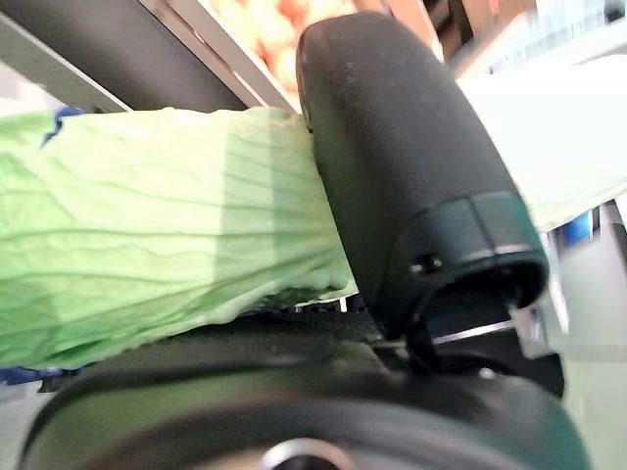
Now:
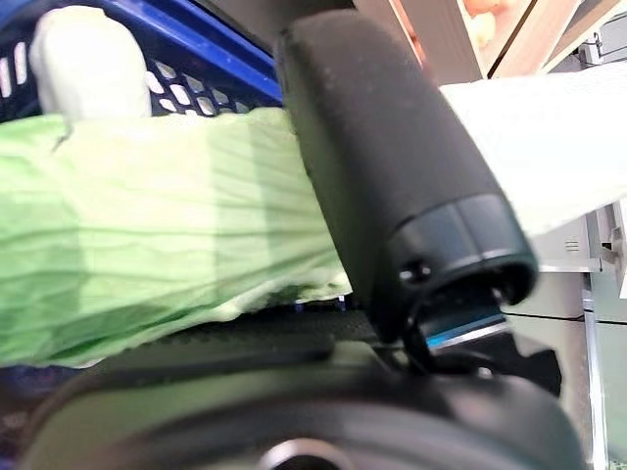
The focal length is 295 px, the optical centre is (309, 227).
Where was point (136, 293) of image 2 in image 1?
moved
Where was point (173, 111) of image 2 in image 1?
hidden
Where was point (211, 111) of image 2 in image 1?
hidden
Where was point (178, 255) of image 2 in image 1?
moved
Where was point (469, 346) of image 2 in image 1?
on the gripper
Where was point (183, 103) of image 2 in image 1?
hidden
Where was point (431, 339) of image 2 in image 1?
moved
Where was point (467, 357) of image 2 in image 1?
on the gripper
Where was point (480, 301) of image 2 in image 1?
on the gripper
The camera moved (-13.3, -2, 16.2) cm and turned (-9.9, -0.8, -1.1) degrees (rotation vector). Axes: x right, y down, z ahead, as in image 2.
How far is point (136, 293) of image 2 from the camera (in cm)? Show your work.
Same point in image 1: it moved, so can't triangulate
Depth by eye ≈ 8.6 cm
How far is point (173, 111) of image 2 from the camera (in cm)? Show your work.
Same point in image 1: hidden, so can't triangulate
Depth by eye ≈ 31.6 cm
